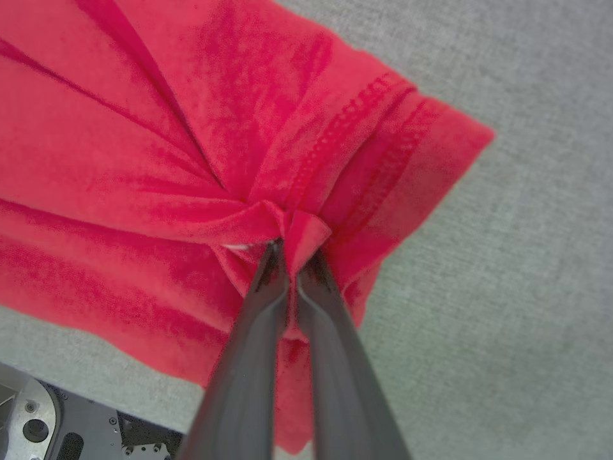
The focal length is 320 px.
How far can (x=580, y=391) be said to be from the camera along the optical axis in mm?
122

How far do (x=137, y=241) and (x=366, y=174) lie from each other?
7.8cm

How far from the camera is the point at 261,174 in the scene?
96 mm

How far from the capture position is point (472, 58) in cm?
10.1

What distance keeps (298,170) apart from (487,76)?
6.8 cm

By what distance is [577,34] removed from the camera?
4.09 inches

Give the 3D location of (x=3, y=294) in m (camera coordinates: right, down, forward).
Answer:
(-0.108, 0.023, 0.102)

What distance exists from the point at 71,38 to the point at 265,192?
7.6 cm

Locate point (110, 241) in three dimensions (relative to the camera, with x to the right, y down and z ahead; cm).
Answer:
(-6.6, 0.4, 10.1)

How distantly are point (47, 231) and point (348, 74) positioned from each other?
0.11m

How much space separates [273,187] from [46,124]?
7.4 cm

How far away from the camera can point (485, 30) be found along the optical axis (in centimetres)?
10.1

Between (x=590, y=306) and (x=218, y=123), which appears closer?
(x=218, y=123)

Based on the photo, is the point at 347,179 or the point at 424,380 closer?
the point at 347,179

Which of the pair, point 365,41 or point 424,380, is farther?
point 424,380

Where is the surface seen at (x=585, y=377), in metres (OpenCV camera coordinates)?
(0.107, 0.056, 0.121)

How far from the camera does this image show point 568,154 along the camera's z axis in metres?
0.11

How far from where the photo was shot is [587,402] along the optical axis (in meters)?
0.12

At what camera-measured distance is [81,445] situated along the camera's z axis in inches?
13.07

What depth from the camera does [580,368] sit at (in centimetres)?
12.0

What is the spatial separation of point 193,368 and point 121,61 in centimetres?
10.5
